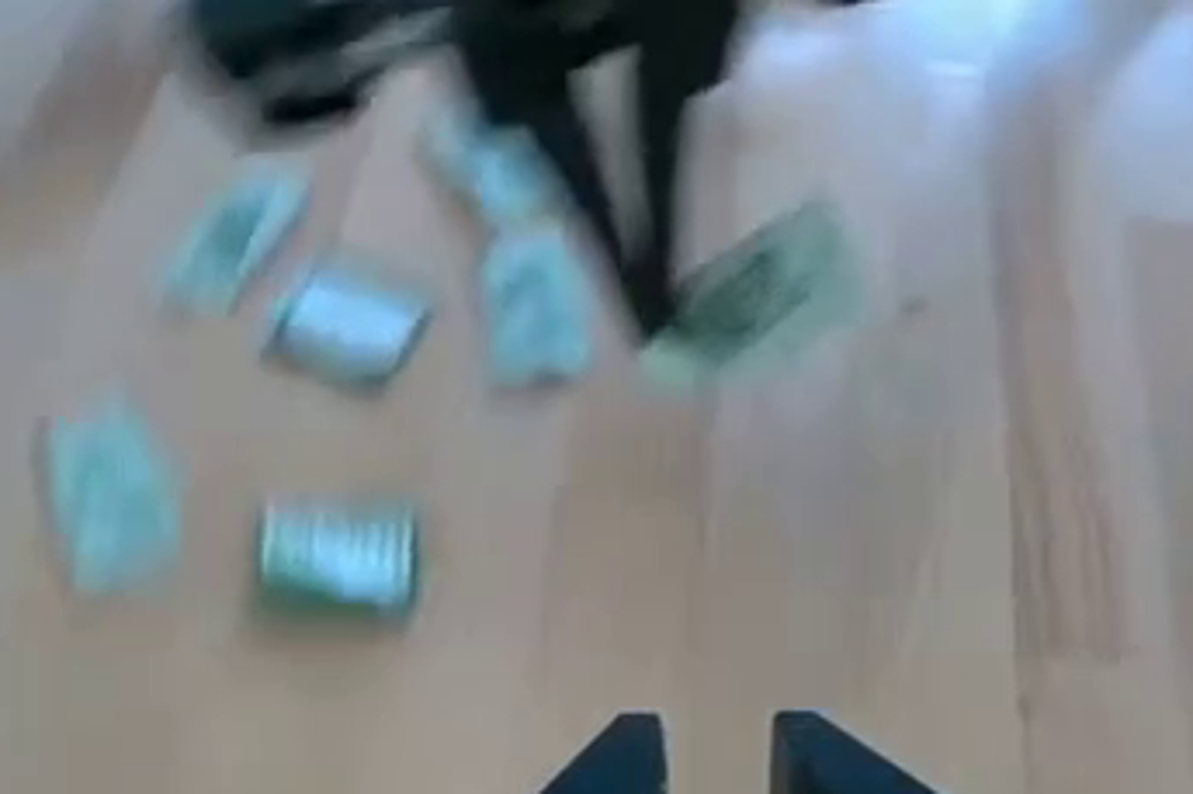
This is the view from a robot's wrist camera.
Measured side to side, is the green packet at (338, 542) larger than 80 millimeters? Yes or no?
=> no
